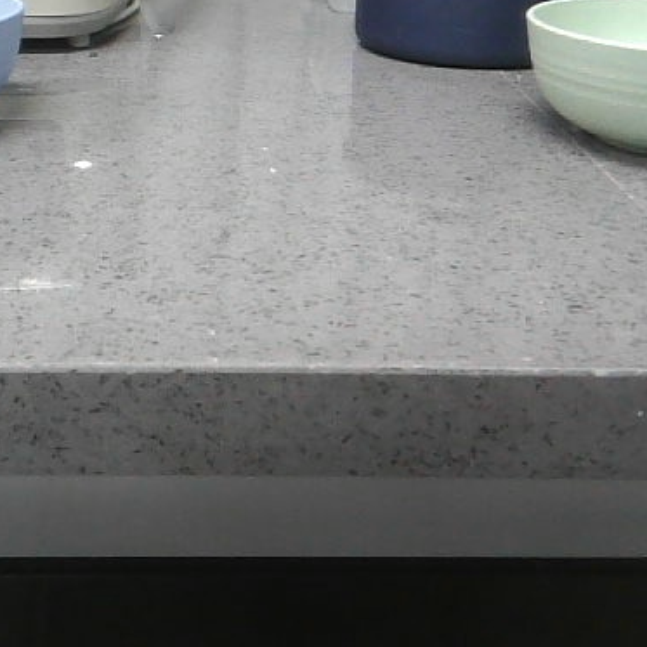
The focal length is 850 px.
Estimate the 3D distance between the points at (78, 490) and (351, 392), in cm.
10.3
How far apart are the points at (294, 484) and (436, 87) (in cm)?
33.4
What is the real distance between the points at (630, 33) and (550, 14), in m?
0.051
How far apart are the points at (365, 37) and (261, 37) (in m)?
0.273
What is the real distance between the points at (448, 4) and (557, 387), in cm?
34.3
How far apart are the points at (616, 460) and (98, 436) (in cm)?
15.4
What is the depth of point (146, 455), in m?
0.255
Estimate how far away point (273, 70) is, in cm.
85.3
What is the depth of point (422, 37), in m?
0.546
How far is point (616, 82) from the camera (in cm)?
36.6
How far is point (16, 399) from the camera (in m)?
0.247
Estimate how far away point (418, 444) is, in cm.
25.3
